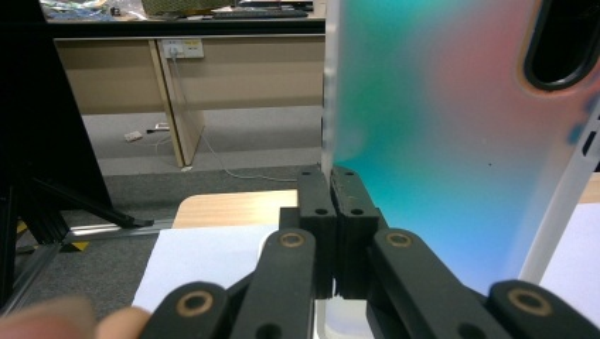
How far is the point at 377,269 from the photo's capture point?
0.224 ft

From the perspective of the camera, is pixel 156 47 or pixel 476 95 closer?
pixel 476 95

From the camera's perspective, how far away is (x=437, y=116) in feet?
0.41

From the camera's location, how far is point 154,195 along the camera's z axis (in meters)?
1.55

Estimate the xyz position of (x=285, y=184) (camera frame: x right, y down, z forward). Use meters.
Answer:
(-0.078, 0.079, 1.685)

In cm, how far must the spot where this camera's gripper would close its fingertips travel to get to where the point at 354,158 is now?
3.1

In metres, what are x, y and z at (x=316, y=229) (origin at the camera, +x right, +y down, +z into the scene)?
(0.004, 0.015, 0.079)

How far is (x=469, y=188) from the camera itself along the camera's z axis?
5.72 inches

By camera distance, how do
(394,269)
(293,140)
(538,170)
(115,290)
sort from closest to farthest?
(394,269) < (538,170) < (115,290) < (293,140)

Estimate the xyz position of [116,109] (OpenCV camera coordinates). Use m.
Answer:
(-0.946, -0.314, 1.582)

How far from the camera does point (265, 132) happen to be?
7.444 feet

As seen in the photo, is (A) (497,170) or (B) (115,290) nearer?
(A) (497,170)

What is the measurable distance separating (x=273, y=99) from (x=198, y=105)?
0.41m

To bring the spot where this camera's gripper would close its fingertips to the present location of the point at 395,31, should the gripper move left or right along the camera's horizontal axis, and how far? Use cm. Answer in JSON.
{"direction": "right", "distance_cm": 2.3}

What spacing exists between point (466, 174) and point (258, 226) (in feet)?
0.98

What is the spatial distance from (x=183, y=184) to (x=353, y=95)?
1653 mm

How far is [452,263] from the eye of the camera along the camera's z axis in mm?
172

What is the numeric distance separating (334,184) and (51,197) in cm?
144.1

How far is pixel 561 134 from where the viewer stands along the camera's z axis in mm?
124

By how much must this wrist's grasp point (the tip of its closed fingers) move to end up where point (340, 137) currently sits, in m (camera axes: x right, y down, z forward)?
(0.008, -0.021, 0.019)

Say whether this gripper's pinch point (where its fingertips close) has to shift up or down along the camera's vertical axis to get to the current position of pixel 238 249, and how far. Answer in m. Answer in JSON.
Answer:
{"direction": "down", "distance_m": 0.087}

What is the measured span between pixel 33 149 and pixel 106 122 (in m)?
1.32

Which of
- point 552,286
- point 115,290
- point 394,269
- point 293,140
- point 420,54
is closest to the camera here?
point 394,269

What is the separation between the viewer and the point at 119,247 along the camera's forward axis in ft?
3.96

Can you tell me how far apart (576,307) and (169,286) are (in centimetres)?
41.3

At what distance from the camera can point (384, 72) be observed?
0.11m

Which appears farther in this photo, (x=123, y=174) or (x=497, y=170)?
(x=123, y=174)
